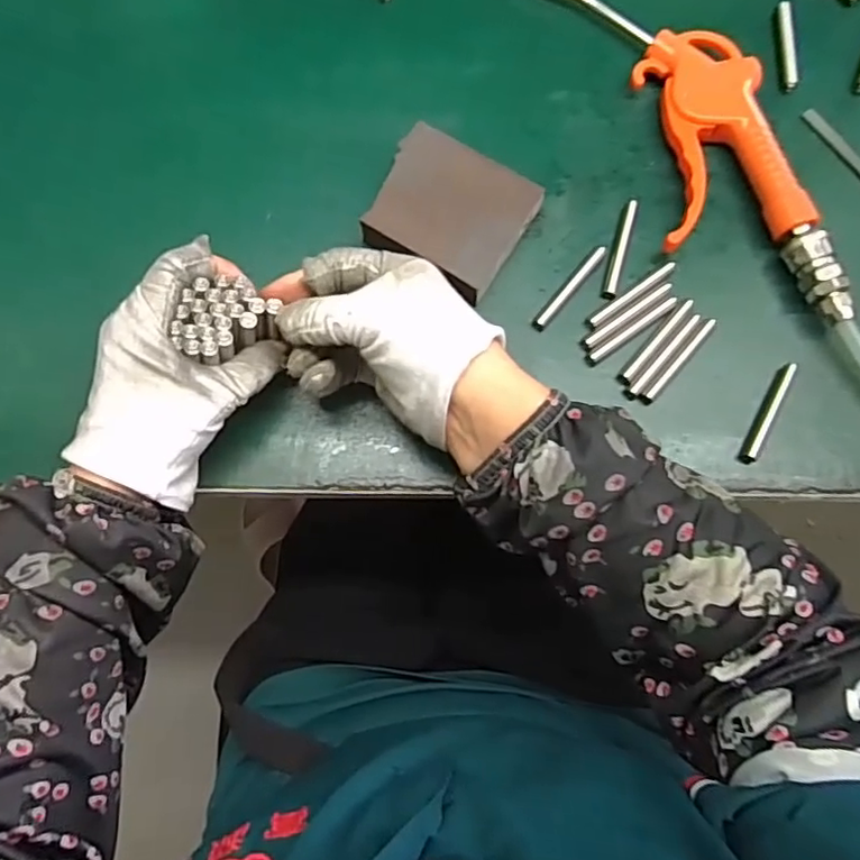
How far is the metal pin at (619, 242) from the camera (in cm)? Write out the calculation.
Edge pixels: (632, 199), (607, 299)
Real size ≈ 5.7 cm
Apparent size = √((632 − 607)² + (299 − 199)²) = 103 px
Focal length ≈ 670 px
Depth = focal length × real size ÷ apparent size = 670 × 5.7 ÷ 103 = 37.1 cm
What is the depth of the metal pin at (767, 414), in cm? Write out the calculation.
Edge pixels: (789, 362), (744, 464)
Real size ≈ 5.8 cm
Apparent size = √((789 − 744)² + (464 − 362)²) = 111 px
Depth = focal length × real size ÷ apparent size = 670 × 5.8 ÷ 111 = 35.0 cm
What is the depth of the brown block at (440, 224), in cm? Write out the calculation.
Edge pixels: (386, 177), (514, 249)
Real size ≈ 8.1 cm
Apparent size = √((514 − 386)² + (249 − 177)²) = 147 px
Depth = focal length × real size ÷ apparent size = 670 × 8.1 ÷ 147 = 36.9 cm
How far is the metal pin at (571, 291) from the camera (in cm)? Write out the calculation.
Edge pixels: (606, 246), (535, 328)
Real size ≈ 6.0 cm
Apparent size = √((606 − 535)² + (328 − 246)²) = 108 px
Depth = focal length × real size ÷ apparent size = 670 × 6.0 ÷ 108 = 37.2 cm
